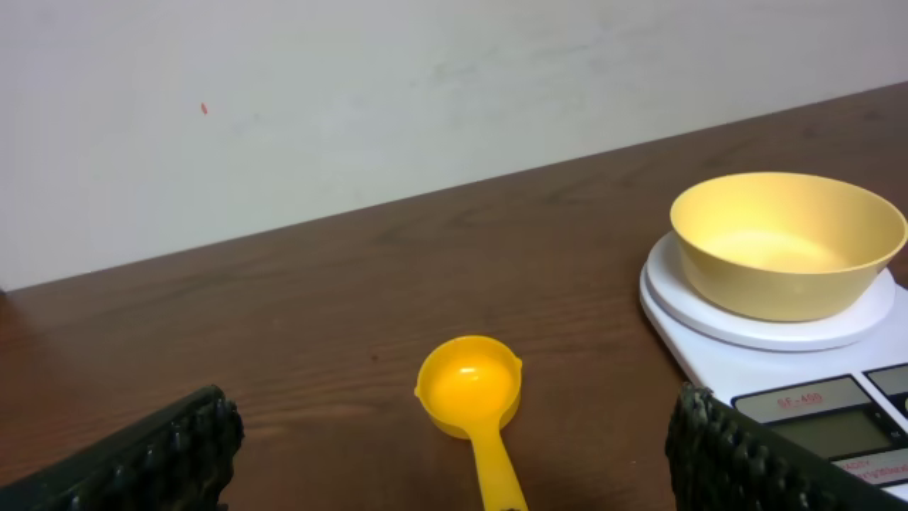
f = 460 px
Query: Relative to my gripper, is the pale yellow bowl at (792, 236) on the left or the right? Tell me briefly.
Result: Right for the pale yellow bowl at (792, 236).
Query: Relative to my gripper, is the white scale at (812, 375) on the left or the right? Tell me briefly.
Result: Right for the white scale at (812, 375).
Query: In 3D, how far are the fingertips from the yellow plastic scoop at (468, 382)? Answer in a sentence.
Result: The gap is 219 mm.
Query: How far does the TCP still need to travel forward to reach the level of the pale yellow bowl at (792, 236)? Tell me briefly.
Result: Something like 216 mm.
